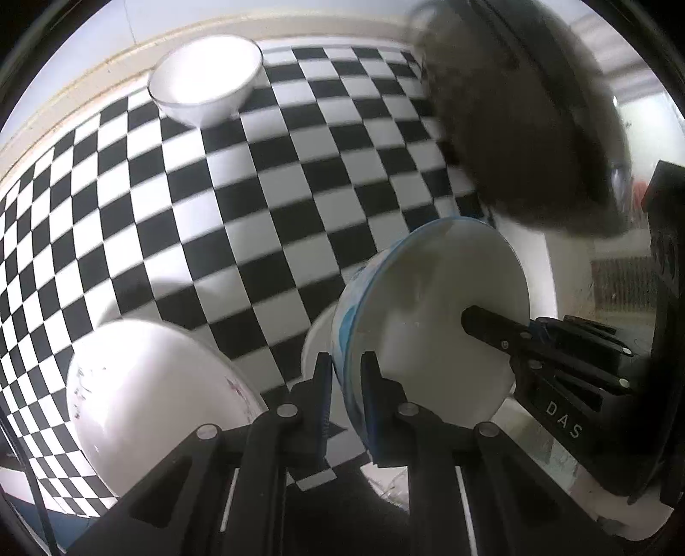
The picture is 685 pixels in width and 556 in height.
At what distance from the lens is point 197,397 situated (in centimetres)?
18.8

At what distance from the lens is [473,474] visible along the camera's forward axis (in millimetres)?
54

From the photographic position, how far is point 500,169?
9.26 inches

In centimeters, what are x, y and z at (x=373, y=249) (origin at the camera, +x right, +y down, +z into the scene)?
(2.8, -3.7, 24.8)

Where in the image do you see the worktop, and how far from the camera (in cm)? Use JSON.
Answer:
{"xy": [274, 205], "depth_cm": 22.0}

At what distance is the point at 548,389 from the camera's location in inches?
3.23

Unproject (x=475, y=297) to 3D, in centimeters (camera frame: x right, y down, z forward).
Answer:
(9.0, 0.6, 16.4)

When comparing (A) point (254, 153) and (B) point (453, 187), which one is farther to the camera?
(B) point (453, 187)

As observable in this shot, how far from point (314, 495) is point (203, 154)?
37.1cm

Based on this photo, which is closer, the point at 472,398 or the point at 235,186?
the point at 472,398

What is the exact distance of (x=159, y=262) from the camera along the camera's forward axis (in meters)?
0.187

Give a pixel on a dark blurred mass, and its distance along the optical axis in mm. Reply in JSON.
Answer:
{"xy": [527, 128], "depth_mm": 166}

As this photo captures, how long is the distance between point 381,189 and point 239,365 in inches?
8.50

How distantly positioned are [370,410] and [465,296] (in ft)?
0.389

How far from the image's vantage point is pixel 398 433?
0.231ft

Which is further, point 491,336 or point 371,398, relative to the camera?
point 491,336

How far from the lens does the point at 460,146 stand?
270 mm

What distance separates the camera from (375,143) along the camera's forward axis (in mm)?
252

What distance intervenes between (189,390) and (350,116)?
0.316 meters
